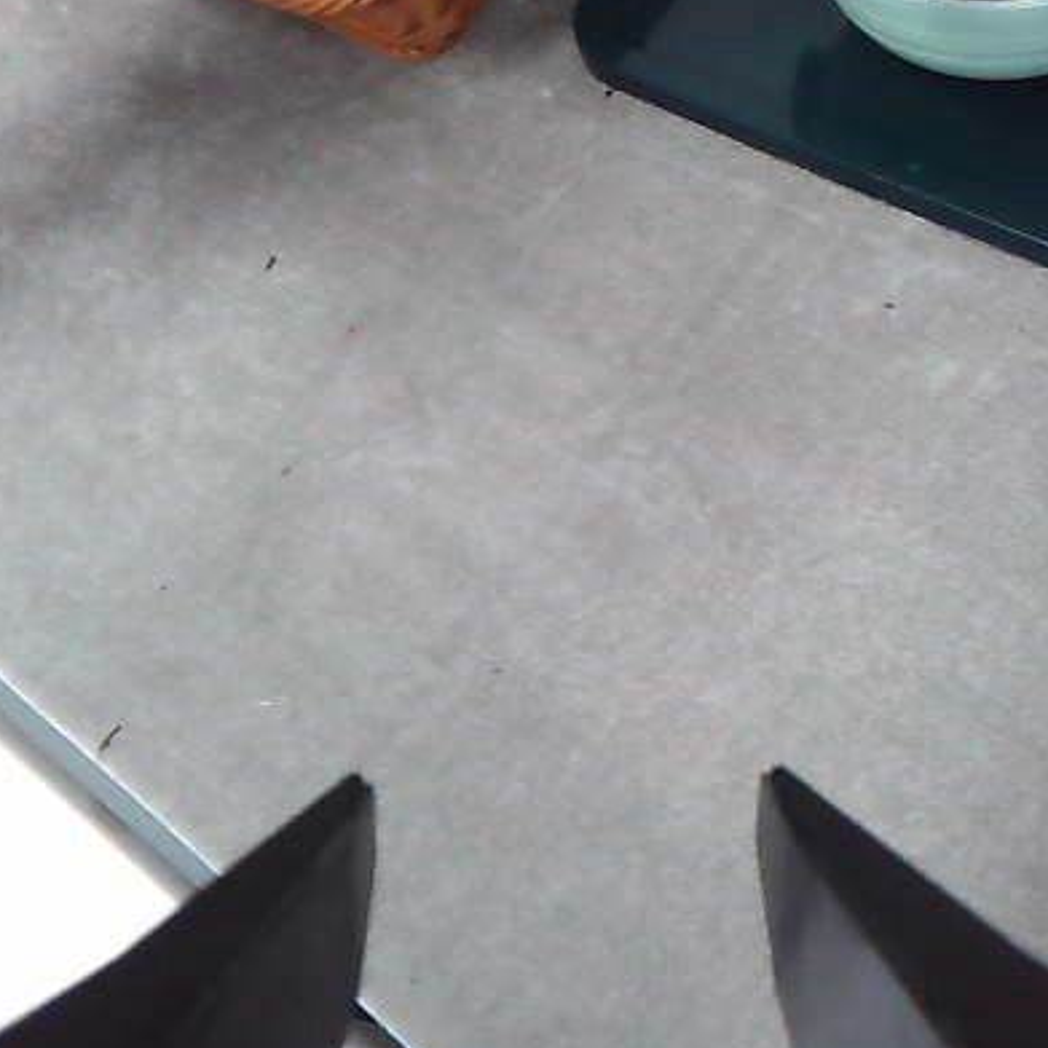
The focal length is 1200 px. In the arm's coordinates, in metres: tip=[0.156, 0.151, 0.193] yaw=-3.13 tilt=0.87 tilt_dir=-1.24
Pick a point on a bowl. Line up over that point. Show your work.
Bowl: pixel (1030, 36)
Spot straight below the gripper: (819, 969)
Offset right in the picture ≈ 0.074 m
Offset up in the picture ≈ 0.203 m
Picture right, in the arm's axes = (cos(yaw), sin(yaw)) = (cos(-3.13), sin(-3.13)) = (-1.000, -0.012)
Picture up, in the arm's axes = (-sin(yaw), cos(yaw)) = (0.012, -1.000)
Move = offset right · picture right + offset up · picture up = 0.074 · (-1.000, -0.012) + 0.203 · (0.012, -1.000) = (-0.072, -0.204) m
New position = tip + move = (0.156, 0.151) + (-0.072, -0.204) = (0.084, -0.053) m
Length of the move = √((-0.072)² + (-0.204)²) = 0.216 m
Already lined up (within 0.02 m)? 0.216 ≥ 0.02, so no
